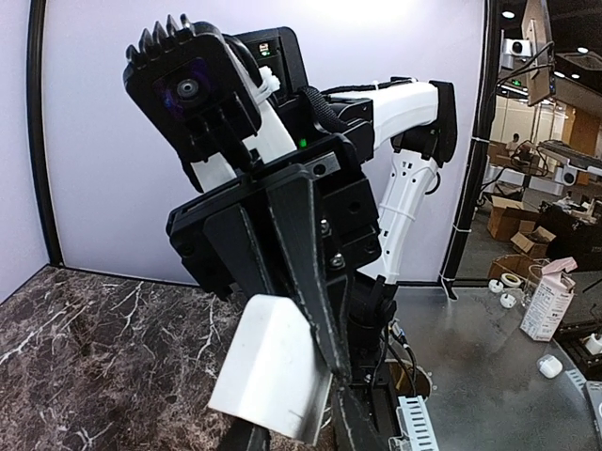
What's farther from the viewpoint: point (434, 330) or point (519, 238)?
point (519, 238)
Does point (348, 264) fall at a range of less than 14 inches from the camera?
yes
how far is point (350, 271) from point (434, 330) in real life
Use inches.
20.1 inches
which is nearer, point (19, 249) or point (212, 38)
point (212, 38)
does point (388, 117) sit closer to the lens than point (350, 271) does
no
